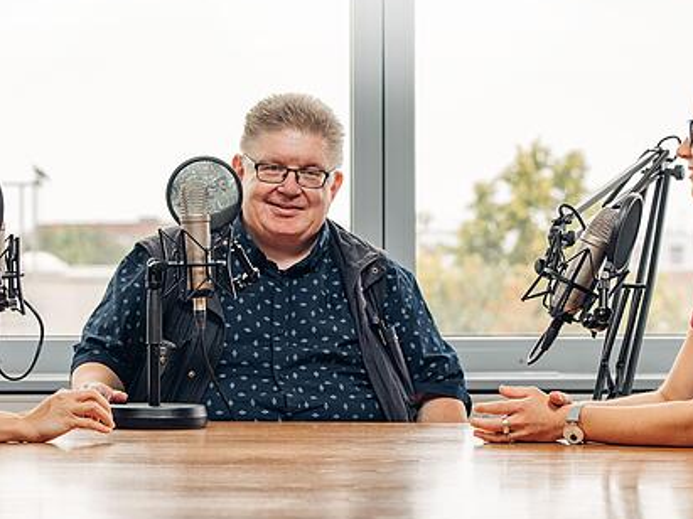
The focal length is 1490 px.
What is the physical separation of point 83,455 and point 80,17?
2086 millimetres

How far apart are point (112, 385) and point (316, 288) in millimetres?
463

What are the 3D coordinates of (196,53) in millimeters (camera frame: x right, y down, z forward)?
(-392, -539, 3885)

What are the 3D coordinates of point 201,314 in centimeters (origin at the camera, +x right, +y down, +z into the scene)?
(-26, 10, 265)

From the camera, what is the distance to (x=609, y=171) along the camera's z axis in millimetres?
3889

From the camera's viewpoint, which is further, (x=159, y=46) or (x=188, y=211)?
(x=159, y=46)

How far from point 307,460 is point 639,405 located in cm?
62

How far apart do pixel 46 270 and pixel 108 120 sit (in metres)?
0.43

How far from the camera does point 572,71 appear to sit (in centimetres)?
391

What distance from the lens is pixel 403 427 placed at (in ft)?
8.41

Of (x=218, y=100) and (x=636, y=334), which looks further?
(x=218, y=100)

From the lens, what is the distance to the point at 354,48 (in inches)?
153

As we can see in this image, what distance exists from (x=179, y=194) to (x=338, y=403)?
2.23 feet

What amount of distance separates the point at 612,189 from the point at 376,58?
1.02 metres

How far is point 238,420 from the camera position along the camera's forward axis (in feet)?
9.40

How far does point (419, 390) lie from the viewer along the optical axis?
3.08 metres

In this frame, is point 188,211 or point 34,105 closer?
point 188,211

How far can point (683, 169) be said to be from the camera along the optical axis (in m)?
3.30

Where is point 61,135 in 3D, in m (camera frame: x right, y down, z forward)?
(-0.74, -0.32, 3.87)

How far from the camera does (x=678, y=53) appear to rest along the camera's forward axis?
154 inches

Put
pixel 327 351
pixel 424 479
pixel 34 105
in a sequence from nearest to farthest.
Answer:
pixel 424 479 → pixel 327 351 → pixel 34 105

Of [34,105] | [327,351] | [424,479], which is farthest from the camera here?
[34,105]

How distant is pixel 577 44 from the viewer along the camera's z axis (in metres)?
3.91
